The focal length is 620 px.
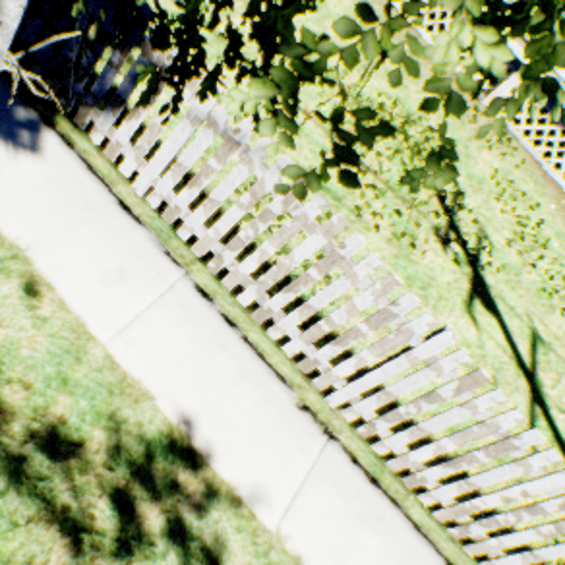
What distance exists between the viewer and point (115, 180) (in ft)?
16.8

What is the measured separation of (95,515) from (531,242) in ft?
31.2

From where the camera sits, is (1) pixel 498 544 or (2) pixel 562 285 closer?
(1) pixel 498 544

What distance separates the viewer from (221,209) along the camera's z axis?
20.0 feet

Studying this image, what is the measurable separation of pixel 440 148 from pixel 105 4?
382 centimetres

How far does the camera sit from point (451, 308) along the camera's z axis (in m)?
8.12

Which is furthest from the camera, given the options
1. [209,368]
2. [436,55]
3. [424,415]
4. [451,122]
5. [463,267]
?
[451,122]

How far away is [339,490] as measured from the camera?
16.3ft

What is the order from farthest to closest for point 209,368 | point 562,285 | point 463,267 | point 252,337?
point 562,285 > point 463,267 > point 252,337 > point 209,368

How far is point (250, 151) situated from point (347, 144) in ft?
10.2

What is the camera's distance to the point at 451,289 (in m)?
8.41

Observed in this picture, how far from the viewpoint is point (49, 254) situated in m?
4.25

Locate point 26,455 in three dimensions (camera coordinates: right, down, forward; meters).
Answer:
(-1.49, 1.01, 3.35)

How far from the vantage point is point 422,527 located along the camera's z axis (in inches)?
212

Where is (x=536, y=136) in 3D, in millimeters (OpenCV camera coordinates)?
(5442, -3216, 15354)

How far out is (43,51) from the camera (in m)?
5.05

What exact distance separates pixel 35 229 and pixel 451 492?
3.98 metres

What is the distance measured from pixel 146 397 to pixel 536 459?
2949 millimetres

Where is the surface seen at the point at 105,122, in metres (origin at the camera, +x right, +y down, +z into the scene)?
(-1.52, -1.35, 5.13)

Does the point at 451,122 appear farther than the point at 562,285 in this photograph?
Yes

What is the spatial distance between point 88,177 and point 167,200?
707mm

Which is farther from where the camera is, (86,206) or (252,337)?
(252,337)

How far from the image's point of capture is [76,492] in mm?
3443
